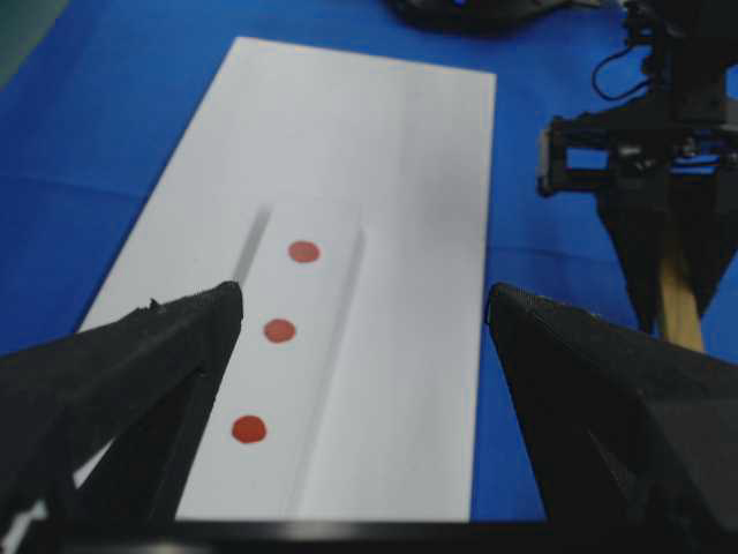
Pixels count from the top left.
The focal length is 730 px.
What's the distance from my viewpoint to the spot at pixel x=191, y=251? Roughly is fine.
The z-distance from the camera to the spot at pixel x=191, y=251 is 47 cm.
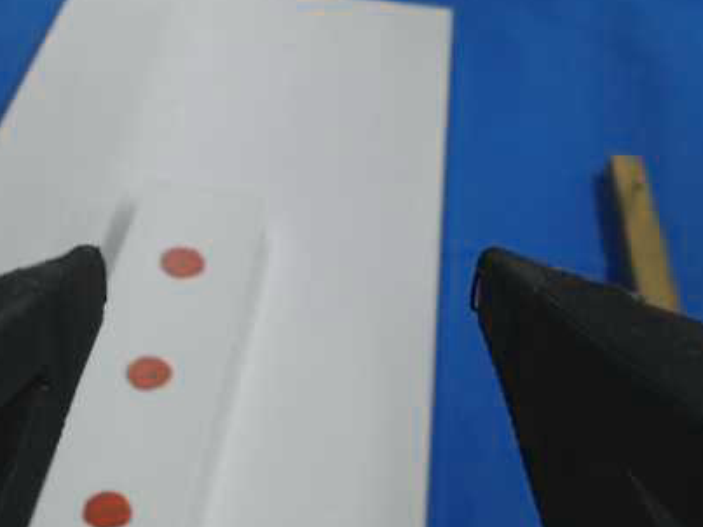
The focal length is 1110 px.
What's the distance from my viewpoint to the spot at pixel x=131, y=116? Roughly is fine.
The z-distance from the camera to the spot at pixel x=131, y=116 is 57 cm.
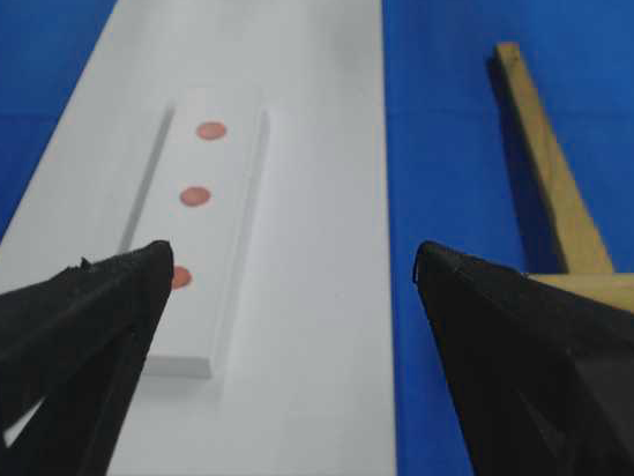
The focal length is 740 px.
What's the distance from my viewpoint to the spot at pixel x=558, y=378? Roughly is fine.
The z-distance from the camera to the spot at pixel x=558, y=378 is 10 cm.
